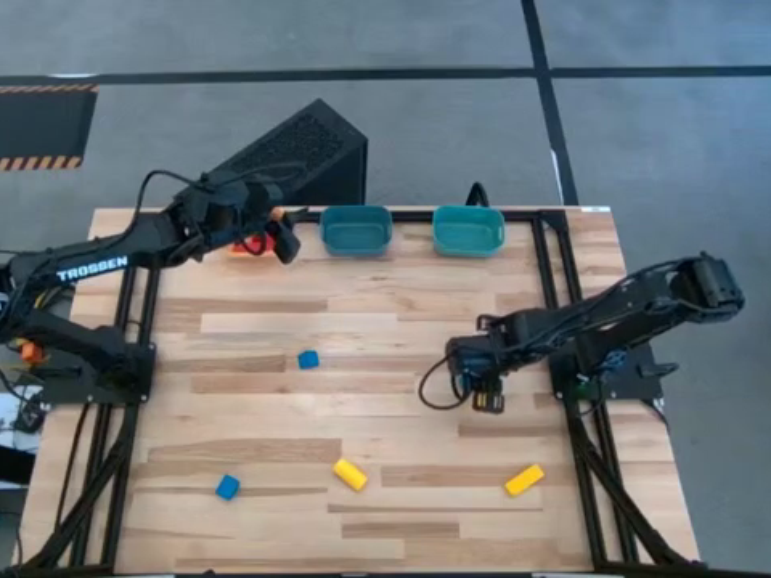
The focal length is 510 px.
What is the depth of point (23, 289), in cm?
65.6
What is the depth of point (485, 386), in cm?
93.7
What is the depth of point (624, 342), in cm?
83.4
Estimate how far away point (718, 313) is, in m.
0.67
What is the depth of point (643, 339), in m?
0.82
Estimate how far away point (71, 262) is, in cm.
67.9
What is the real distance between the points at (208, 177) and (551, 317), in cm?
54.0
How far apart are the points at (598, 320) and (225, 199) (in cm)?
54.7
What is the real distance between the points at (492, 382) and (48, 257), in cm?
73.8
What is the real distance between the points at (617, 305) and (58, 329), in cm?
82.0
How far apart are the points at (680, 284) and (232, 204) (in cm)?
64.3
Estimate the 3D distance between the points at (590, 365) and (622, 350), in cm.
5.7
